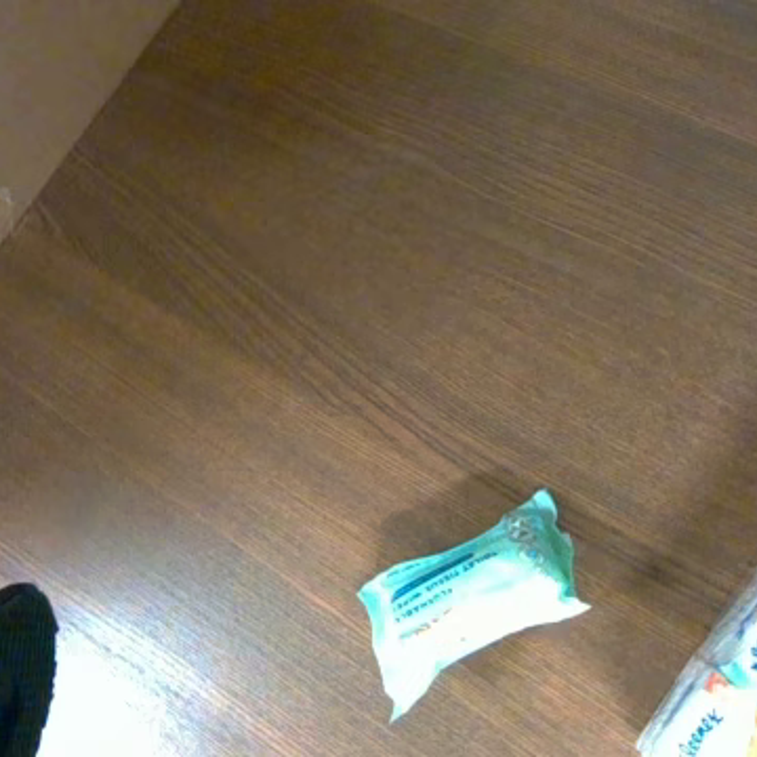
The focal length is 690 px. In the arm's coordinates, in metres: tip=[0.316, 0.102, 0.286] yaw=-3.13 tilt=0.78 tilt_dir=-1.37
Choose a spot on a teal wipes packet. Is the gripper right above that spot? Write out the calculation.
Teal wipes packet: pixel (451, 600)
Going straight down, the gripper lands at: (525, 604)
Gap right in the image ≈ -0.037 m
Gap up in the image ≈ 0.002 m
Image right, in the arm's axes = (cos(yaw), sin(yaw)) = (cos(-3.13), sin(-3.13)) = (-1.000, -0.012)
Image up, in the arm's axes = (-sin(yaw), cos(yaw)) = (0.012, -1.000)
Move = gap right × image right + gap up × image up = -0.037 × (-1.000, -0.012) + 0.002 × (0.012, -1.000) = (0.037, -0.002) m
New position = tip + move = (0.316, 0.102) + (0.037, -0.002) = (0.353, 0.100) m
Distance to move = √(0.037² + (-0.002)²) = 0.037 m
Lined up (within 0.02 m)? 0.037 ≥ 0.02, so no
